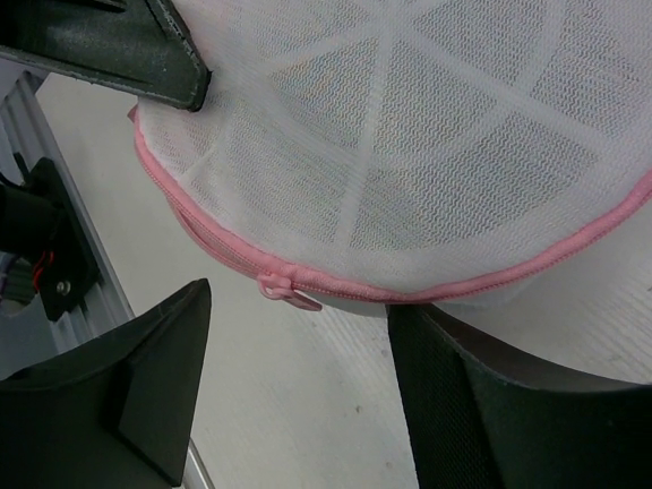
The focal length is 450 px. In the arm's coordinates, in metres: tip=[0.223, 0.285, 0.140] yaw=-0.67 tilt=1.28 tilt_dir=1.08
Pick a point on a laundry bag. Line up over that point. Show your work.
Laundry bag: at (421, 127)
Going straight down, the gripper lands at: (294, 278)
Error right in the image ≈ 0.055 m
Error up in the image ≈ 0.024 m
Image right, in the arm's axes = (cos(yaw), sin(yaw)) = (cos(-0.67), sin(-0.67)) = (0.784, -0.621)
Image up, in the arm's axes = (-sin(yaw), cos(yaw)) = (0.621, 0.784)
Move = error right × image right + error up × image up = 0.055 × (0.784, -0.621) + 0.024 × (0.621, 0.784) = (0.058, -0.015) m
Goal = tip + move = (0.223, 0.285) + (0.058, -0.015) = (0.281, 0.270) m
Length of the move = √(0.058² + (-0.015)²) = 0.060 m
Already lined up (within 0.02 m)? 0.060 ≥ 0.02, so no
